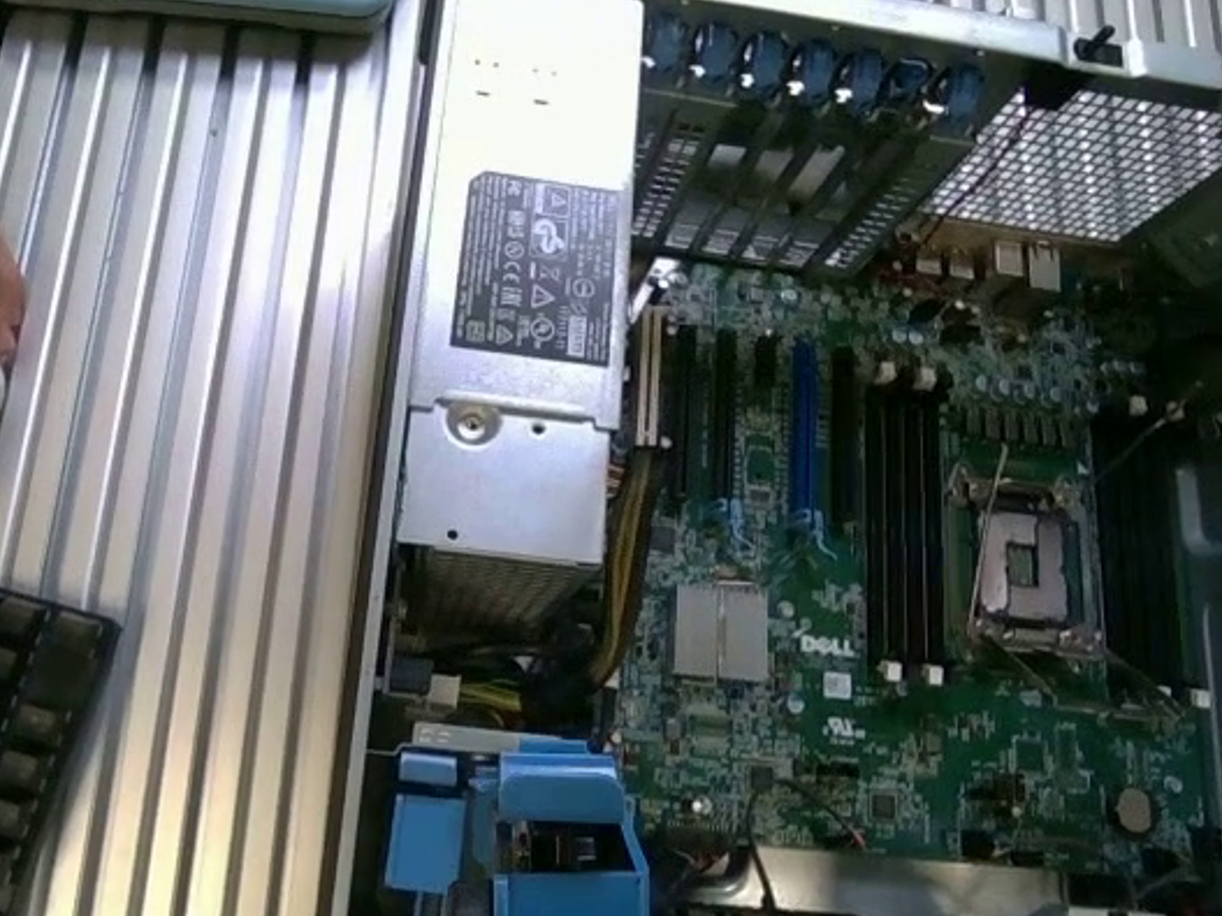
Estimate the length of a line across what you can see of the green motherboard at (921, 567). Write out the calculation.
True size: about 28.1 cm
Edge pixels: (901, 854), (941, 294)
Apparent size = sqrt((941 - 901)^2 + (854 - 294)^2) = 561 px
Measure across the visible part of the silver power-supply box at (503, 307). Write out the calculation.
True size: about 6.8 cm
Edge pixels: (409, 303), (625, 314)
Apparent size = sqrt((625 - 409)^2 + (314 - 303)^2) = 216 px
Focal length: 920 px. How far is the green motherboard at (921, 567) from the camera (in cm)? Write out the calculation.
Depth = focal length * true size / apparent size = 920 * 28.1 / 561 = 46.1 cm
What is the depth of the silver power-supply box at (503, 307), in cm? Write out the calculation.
Depth = focal length * true size / apparent size = 920 * 6.8 / 216 = 29.0 cm
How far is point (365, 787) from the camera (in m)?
0.265
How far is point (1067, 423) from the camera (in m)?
0.465
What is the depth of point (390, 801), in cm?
26.3
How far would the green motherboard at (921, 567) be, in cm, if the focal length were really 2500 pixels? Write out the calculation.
Depth = focal length * true size / apparent size = 2500 * 28.1 / 561 = 125.2 cm
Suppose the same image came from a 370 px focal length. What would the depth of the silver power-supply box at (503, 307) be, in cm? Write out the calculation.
Depth = focal length * true size / apparent size = 370 * 6.8 / 216 = 11.6 cm
